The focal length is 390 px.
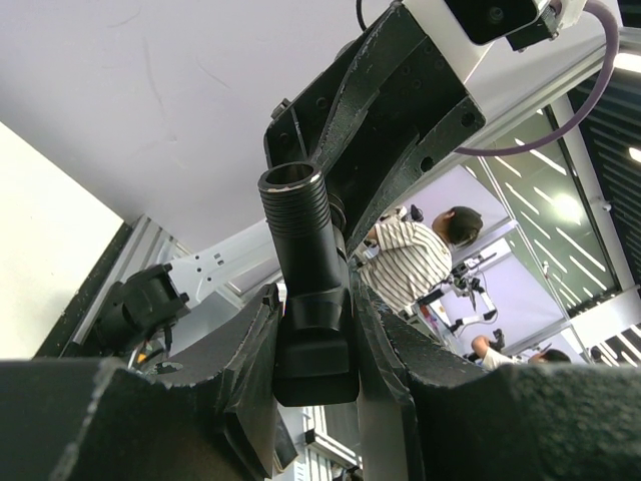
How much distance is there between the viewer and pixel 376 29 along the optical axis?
193 mm

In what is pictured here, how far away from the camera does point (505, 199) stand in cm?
293.8

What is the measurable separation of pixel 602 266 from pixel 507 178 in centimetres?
163.6

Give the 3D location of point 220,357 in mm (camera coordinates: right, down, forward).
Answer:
(-21, 22, 79)

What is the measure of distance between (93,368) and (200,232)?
86.6cm

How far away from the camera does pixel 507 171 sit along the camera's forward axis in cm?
408.2

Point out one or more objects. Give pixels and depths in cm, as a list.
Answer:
- T-shaped faucet (300, 230): 12.9 cm

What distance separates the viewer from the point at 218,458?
0.062 metres

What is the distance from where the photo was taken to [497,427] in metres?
0.034

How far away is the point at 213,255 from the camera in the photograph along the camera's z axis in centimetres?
54.1

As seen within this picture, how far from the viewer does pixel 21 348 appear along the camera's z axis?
0.465m

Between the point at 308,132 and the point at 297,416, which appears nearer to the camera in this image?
the point at 308,132

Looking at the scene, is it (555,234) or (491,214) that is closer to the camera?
(491,214)

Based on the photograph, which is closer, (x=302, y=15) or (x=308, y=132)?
(x=308, y=132)

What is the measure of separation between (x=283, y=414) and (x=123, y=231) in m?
0.485

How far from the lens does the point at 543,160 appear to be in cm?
402.8

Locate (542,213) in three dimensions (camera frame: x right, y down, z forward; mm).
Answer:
(2379, -356, 4235)

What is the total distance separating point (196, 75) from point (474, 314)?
3.473 meters
